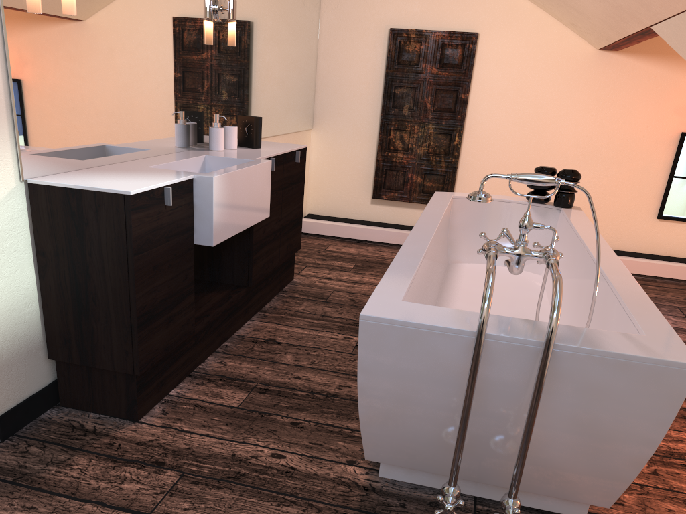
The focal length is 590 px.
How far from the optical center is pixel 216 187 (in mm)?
2213

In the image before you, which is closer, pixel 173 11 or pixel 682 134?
pixel 173 11

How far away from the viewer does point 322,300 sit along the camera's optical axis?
3467 millimetres

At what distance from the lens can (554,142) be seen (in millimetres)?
4468

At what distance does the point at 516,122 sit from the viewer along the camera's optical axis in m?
4.49

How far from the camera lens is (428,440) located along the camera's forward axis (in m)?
1.73

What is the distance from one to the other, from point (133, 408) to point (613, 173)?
382 centimetres

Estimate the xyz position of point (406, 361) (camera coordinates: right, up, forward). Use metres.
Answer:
(0.17, -0.21, 1.55)

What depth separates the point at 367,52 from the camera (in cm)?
460

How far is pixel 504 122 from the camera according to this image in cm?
451

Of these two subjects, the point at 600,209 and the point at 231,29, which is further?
the point at 600,209

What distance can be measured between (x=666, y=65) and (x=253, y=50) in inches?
113

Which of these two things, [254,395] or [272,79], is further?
[272,79]

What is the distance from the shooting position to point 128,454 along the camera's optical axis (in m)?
1.98

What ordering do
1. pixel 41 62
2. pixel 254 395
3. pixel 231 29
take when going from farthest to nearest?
1. pixel 231 29
2. pixel 254 395
3. pixel 41 62

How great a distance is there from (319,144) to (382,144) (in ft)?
1.75

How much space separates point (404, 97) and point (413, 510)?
3.47 m

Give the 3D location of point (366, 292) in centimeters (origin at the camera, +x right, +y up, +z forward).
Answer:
(14, -7, 365)

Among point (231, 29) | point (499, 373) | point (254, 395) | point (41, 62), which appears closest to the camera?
point (499, 373)

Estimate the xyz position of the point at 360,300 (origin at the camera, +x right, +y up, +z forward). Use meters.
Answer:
(0.11, -0.12, 3.52)

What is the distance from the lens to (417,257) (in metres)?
2.05

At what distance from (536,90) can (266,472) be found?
3.60 metres

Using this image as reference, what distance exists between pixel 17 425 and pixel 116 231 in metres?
0.79
